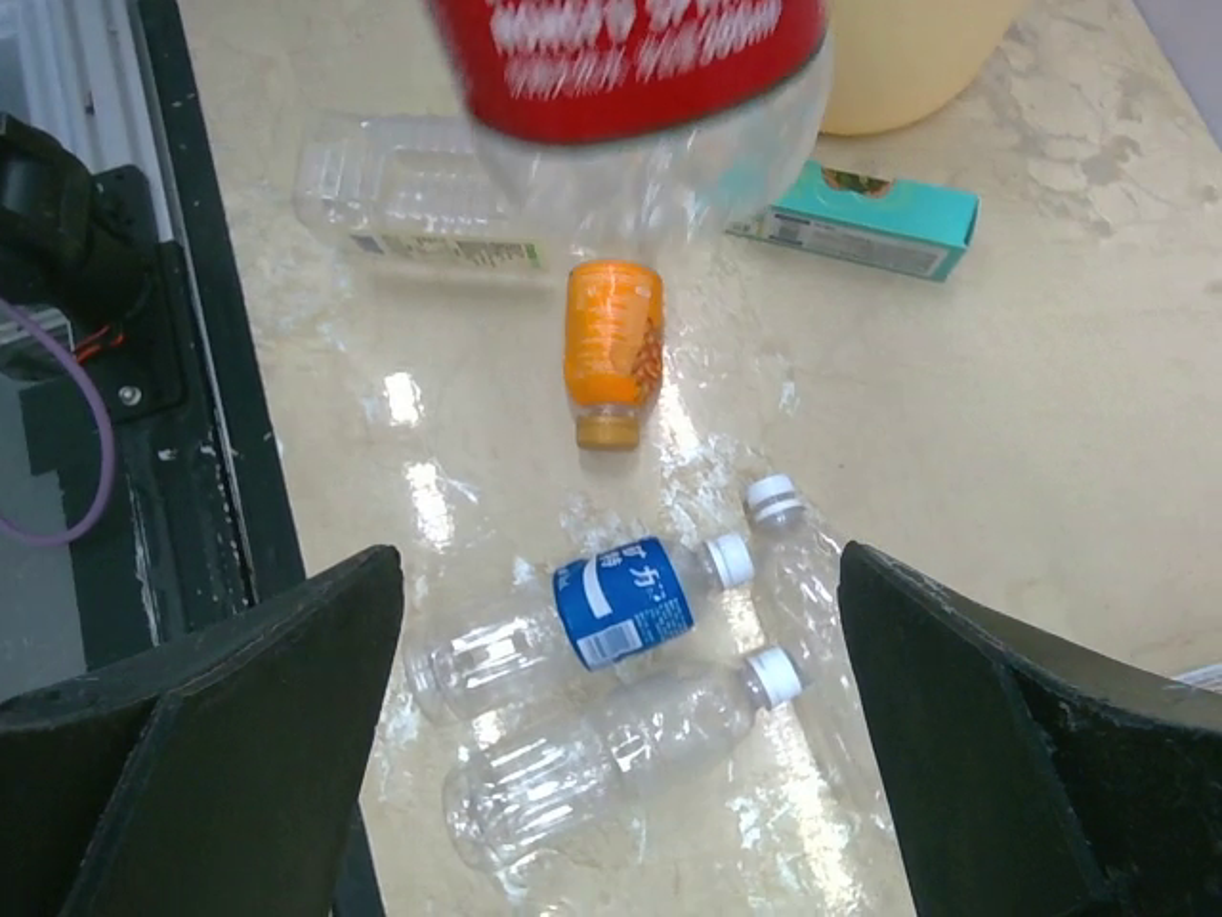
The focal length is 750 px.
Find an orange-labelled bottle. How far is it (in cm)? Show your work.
Position in the image: (613, 323)
Endpoints: (614, 260), (614, 447)
Size in pixels = 447 - 260 = 187 px
True size ≈ 11.6 cm
Depth = focal length × true size / size in pixels = 750 × 11.6 / 187 = 46.5 cm
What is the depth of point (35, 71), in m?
0.594
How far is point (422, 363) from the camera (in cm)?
52.8
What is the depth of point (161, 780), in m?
0.074
